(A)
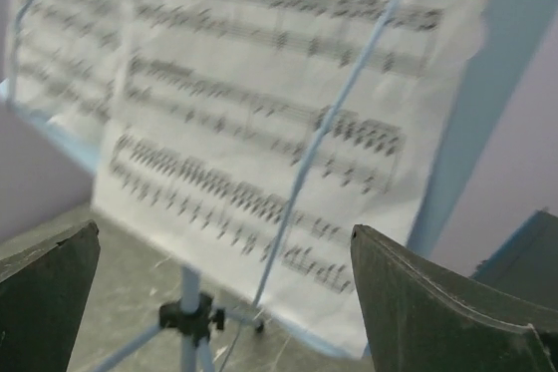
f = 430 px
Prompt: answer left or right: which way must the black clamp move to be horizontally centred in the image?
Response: Right.

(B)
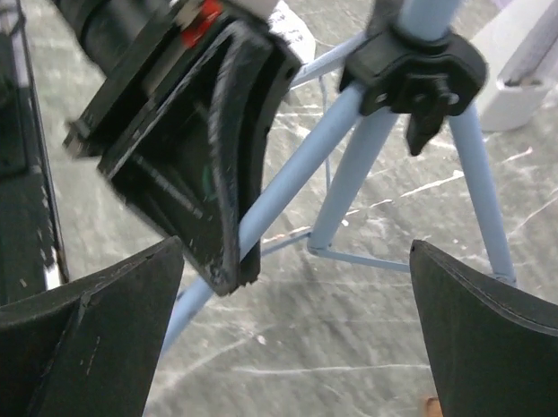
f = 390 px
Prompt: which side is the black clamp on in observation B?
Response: Right.

